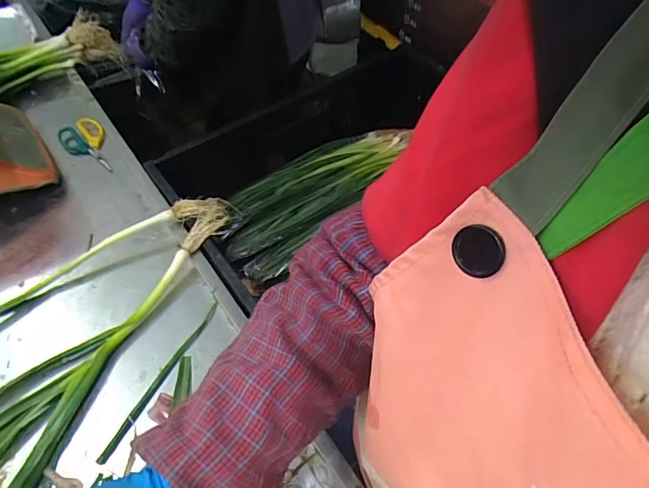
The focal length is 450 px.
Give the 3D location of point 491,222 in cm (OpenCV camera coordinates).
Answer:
(7.4, -0.9, 20.1)

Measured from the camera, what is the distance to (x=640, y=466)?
0.144m

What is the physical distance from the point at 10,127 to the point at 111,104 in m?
0.532

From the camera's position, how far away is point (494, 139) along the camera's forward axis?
21.0 cm

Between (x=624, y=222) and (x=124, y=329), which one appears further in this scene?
(x=124, y=329)

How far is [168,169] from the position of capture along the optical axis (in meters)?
0.798

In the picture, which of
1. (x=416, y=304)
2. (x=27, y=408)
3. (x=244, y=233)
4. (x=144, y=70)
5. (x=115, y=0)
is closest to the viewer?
(x=416, y=304)

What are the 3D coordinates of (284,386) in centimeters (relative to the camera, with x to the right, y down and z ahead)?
(-2.7, 9.6, 30.6)

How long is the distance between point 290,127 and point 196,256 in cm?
36.1

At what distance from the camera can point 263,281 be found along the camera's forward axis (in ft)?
2.281

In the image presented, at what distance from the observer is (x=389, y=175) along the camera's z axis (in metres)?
0.332

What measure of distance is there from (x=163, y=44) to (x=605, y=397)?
879 mm

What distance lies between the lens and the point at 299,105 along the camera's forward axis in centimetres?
88.9

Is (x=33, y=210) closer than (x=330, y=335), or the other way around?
(x=330, y=335)

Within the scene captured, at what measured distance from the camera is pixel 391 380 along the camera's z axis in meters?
0.267

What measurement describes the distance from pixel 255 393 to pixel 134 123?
1.244m

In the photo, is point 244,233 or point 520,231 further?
point 244,233

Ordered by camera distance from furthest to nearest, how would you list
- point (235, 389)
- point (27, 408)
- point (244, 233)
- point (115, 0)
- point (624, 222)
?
1. point (115, 0)
2. point (244, 233)
3. point (27, 408)
4. point (235, 389)
5. point (624, 222)

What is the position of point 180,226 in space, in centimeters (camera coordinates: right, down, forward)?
(-22.4, -2.6, 70.3)

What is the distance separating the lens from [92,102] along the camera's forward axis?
0.984 metres

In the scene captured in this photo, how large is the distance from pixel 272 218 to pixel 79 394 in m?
0.374

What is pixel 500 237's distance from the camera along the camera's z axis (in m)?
0.198

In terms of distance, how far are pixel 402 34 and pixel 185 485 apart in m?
1.086
